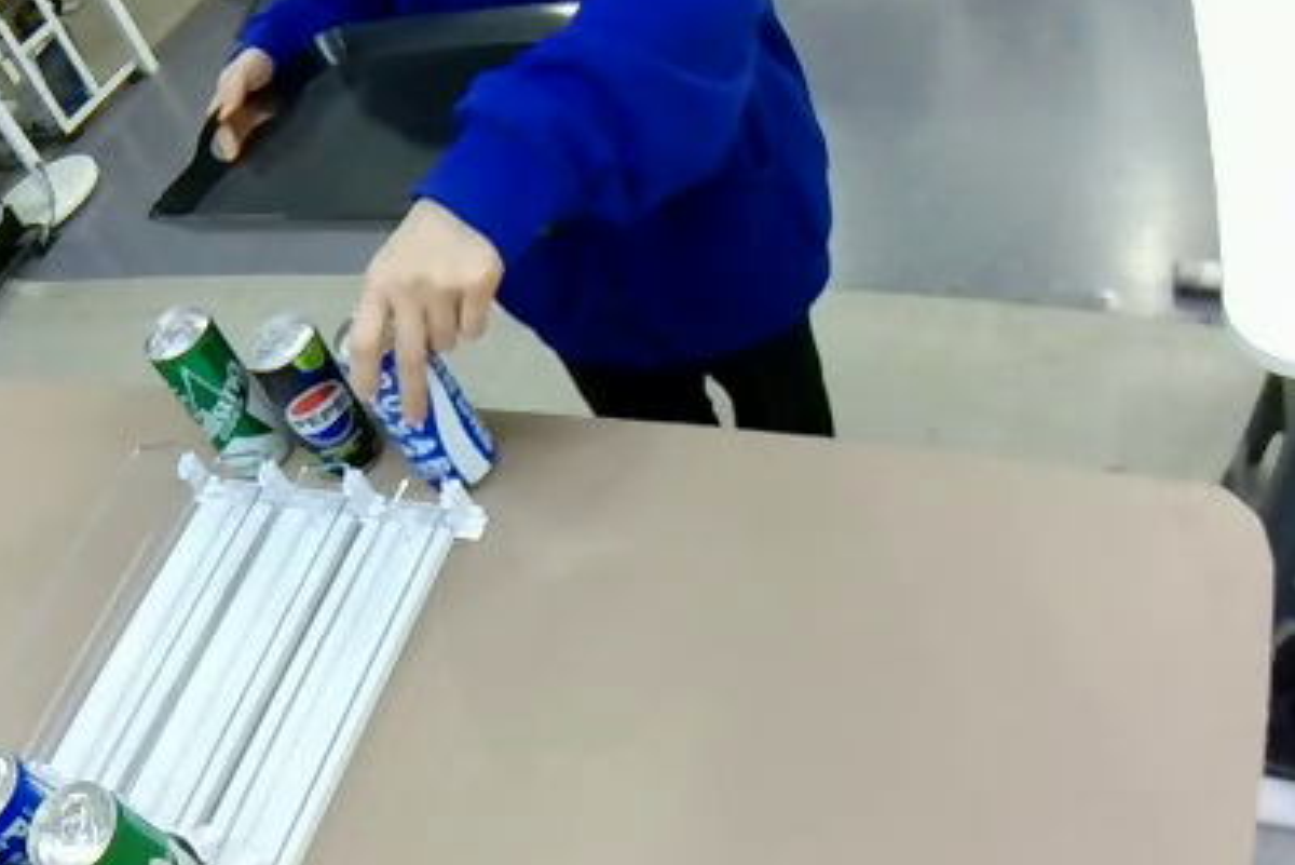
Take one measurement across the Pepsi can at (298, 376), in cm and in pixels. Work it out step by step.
Actual span ≈ 11.9 cm
Edges: (265, 321), (355, 468)
Span in the image = √((355 − 265)² + (468 − 321)²) = 172 px
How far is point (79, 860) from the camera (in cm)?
51.1
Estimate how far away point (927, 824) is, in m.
0.53
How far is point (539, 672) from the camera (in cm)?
66.2
